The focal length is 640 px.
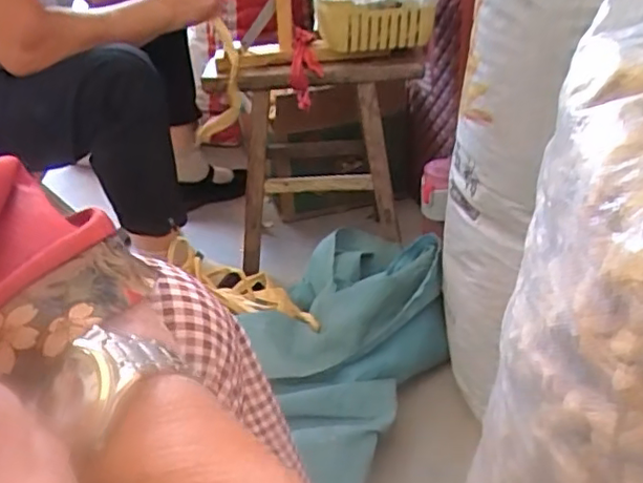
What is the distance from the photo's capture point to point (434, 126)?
115.3 cm

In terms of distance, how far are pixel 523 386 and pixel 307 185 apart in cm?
65.5

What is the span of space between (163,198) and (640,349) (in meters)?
0.68

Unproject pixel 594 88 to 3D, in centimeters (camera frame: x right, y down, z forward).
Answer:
(18.4, -10.3, 44.4)

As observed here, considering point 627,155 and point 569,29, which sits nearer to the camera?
point 627,155

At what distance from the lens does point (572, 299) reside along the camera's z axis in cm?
40.6

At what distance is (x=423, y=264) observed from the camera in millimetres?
902

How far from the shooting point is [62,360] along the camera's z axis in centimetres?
20.1

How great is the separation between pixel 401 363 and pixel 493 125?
337mm

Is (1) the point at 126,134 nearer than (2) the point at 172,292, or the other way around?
(2) the point at 172,292

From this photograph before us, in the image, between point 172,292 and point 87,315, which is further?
point 172,292

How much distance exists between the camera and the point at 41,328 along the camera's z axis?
0.671ft

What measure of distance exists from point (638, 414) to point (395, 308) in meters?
0.51

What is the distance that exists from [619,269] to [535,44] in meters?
0.30

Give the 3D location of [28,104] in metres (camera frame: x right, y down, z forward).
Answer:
(-0.400, -0.187, 0.858)

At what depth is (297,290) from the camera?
97.7 centimetres

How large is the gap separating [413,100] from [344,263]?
1.397 ft

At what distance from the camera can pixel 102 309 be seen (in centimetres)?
21.9

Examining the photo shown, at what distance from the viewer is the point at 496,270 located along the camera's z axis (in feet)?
2.41

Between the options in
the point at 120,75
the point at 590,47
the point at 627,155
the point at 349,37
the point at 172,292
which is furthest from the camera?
the point at 349,37

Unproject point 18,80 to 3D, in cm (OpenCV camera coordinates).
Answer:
(-40.1, -21.3, 83.0)

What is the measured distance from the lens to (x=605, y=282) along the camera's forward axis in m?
0.38

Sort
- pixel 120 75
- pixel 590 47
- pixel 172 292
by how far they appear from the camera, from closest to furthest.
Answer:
pixel 172 292, pixel 590 47, pixel 120 75
